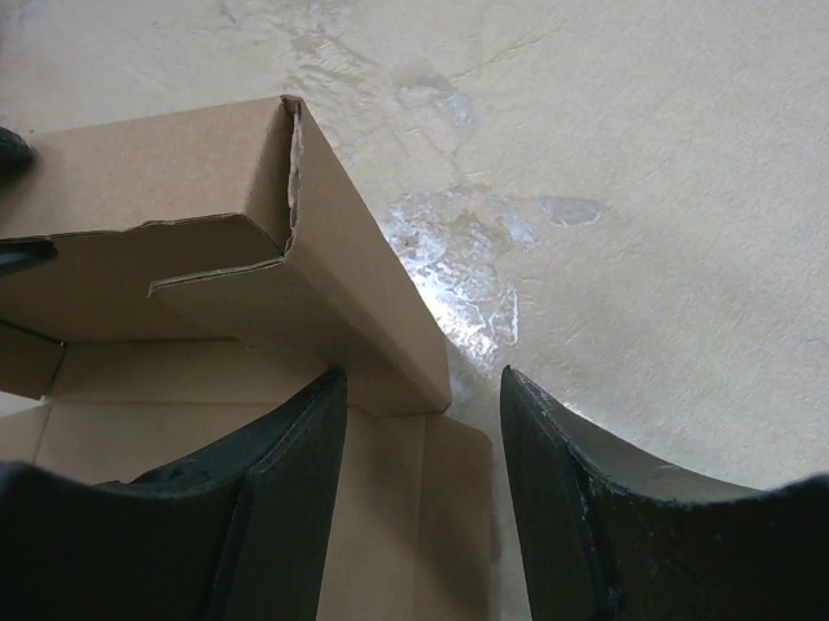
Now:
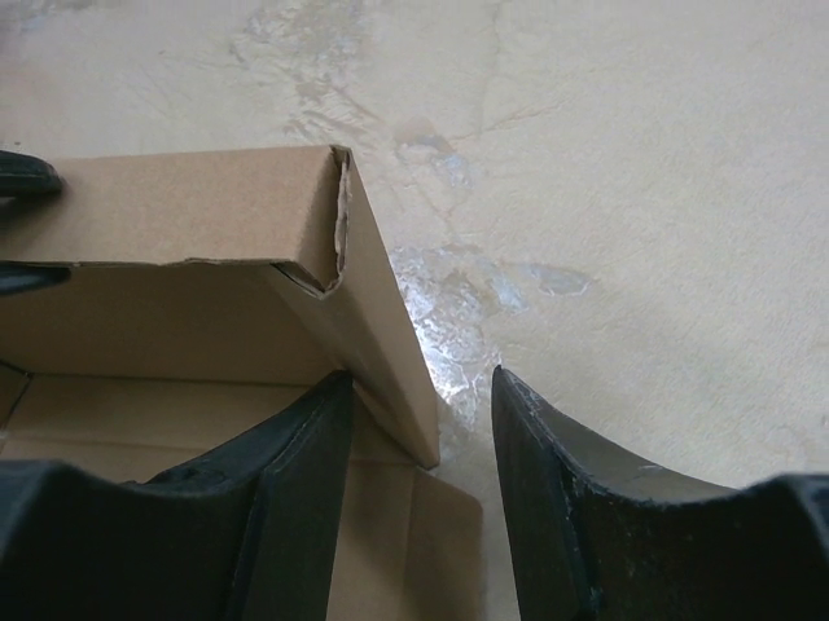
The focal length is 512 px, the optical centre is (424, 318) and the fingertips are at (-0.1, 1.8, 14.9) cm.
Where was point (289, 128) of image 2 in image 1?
[288, 85]
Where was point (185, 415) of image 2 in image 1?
[215, 376]
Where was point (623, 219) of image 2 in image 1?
[635, 140]
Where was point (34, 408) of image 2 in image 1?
[73, 374]
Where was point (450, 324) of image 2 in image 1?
[463, 265]
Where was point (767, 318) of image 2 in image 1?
[794, 229]
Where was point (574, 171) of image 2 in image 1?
[581, 95]
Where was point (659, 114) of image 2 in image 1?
[670, 23]
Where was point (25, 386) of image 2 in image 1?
[62, 355]
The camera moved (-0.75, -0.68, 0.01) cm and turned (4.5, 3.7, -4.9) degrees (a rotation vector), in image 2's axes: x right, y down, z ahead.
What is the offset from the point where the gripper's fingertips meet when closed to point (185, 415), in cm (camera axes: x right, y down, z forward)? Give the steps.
Match in image 1: (215, 376)
Lens distortion: small
Corrected for the turn = (215, 376) rotated by (-4.5, -3.7, 4.9) degrees = (167, 399)
Shift in x = 167 - 185 = -18 px
Pixels from centre = 167 - 424 = -257 px
Depth = (focal length * move right - pixels from centre * move ahead) / shift = (512 * (-0.75) - (-257) * 0.01) / (-18) = (-384 - (-2.57)) / (-18) = -381.43 / (-18) = 21.2 cm
Right of the camera = (x - centre x) * depth / focal length = (185 - 424) * 21.2 / 512 = -9.9 cm
Down from the camera = (y - centre y) * depth / focal length = (415 - 318) * 21.2 / 512 = 4.0 cm
Offset = (right, down, depth) - fingertips = (-9.9, 4.0, 21.2) - (-0.1, 1.8, 14.9) = (-9.8, 2.2, 6.3) cm
Between the fingers? no
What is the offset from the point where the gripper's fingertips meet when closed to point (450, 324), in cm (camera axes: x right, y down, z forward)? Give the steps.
Match in image 1: (463, 265)
Lens distortion: small
Corrected for the turn = (463, 265) rotated by (-4.5, -3.7, 4.9) degrees = (432, 308)
Shift in x = 432 - 450 = -18 px
Pixels from centre = 432 - 424 = 8 px
Depth = (focal length * move right - pixels from centre * move ahead) / shift = (512 * (-0.75) - 8 * 0.01) / (-18) = (-384 - 0.08) / (-18) = -384.08 / (-18) = 21.3 cm
Right of the camera = (x - centre x) * depth / focal length = (450 - 424) * 21.3 / 512 = 1.1 cm
Down from the camera = (y - centre y) * depth / focal length = (324 - 318) * 21.3 / 512 = 0.2 cm
Offset = (right, down, depth) - fingertips = (1.1, 0.2, 21.3) - (-0.1, 1.8, 14.9) = (1.2, -1.6, 6.4) cm
Between the fingers? no
